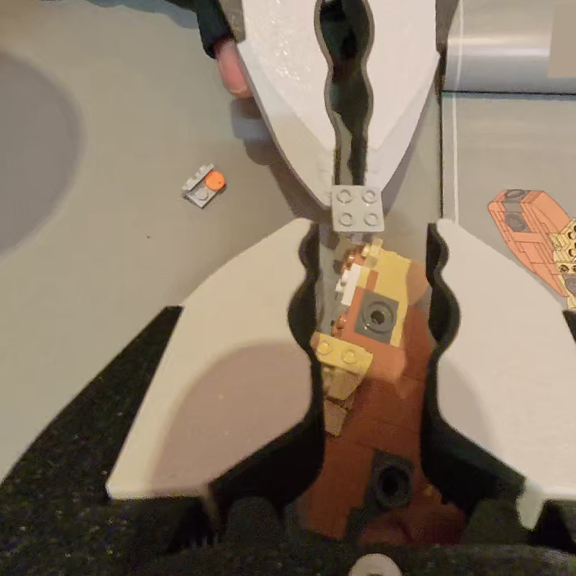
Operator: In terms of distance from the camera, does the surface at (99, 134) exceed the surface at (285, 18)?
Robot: yep
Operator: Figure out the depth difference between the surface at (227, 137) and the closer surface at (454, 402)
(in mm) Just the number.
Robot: 156
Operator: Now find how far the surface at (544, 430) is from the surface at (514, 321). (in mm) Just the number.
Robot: 24
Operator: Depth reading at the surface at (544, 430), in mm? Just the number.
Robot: 66
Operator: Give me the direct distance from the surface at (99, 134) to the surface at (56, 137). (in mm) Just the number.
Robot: 20
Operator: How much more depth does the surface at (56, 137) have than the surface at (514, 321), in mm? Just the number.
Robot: 159
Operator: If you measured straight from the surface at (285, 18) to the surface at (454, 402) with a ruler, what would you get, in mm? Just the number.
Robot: 123
